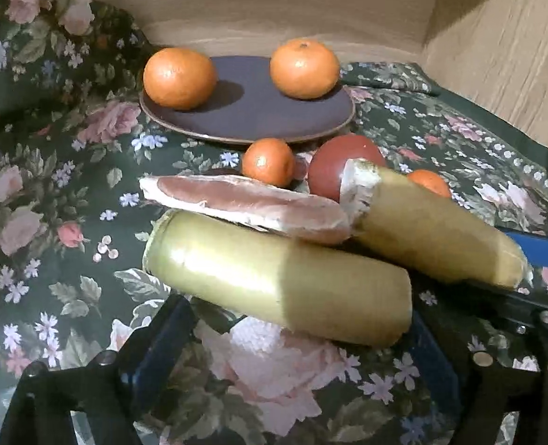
Operator: Compute the norm of the vector from pixel (112,246) to the pomelo wedge @ (248,207). I need it in inches.
Robot: Around 3.1 inches.
Operator: Tell me the distance from the viewpoint to the pomelo wedge @ (248,207). I need it in inches.
Robot: It's about 4.7 inches away.
Operator: Order pixel (352,312) and pixel (58,241) by distance to the camera: which is closest?
Robot: Pixel (352,312) is nearer.
Operator: camera to pixel (370,379) distance pls
I need it in inches.
Robot: 3.9 inches, roughly.
Operator: What distance is pixel (128,161) from the camera at (inches)?
Robot: Pixel (128,161) sits about 7.4 inches away.
Operator: Camera distance of pixel (112,246) (inches)?
Robot: 5.3 inches, roughly.
Operator: What distance separates pixel (232,393) from pixel (362,369) (inches)?
Robot: I get 2.1 inches.
